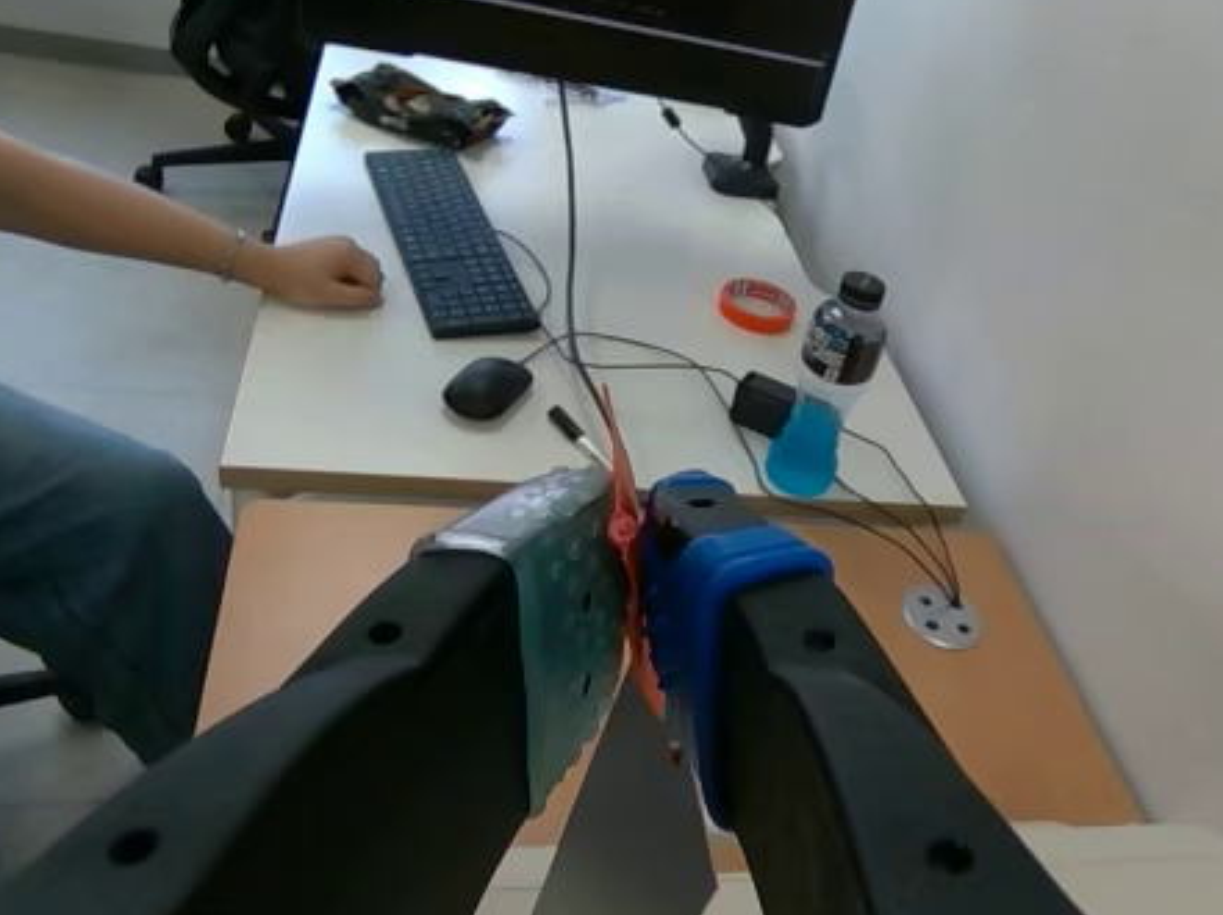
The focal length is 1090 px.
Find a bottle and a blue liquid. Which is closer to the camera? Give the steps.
Bottle: pixel (844, 342), depth ~ 93.7 cm
Blue liquid: pixel (808, 450), depth ~ 103.4 cm
Depths: 93.7 < 103.4
Closer: bottle
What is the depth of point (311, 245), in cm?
109.9
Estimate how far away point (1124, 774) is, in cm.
88.2
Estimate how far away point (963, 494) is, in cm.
114.9
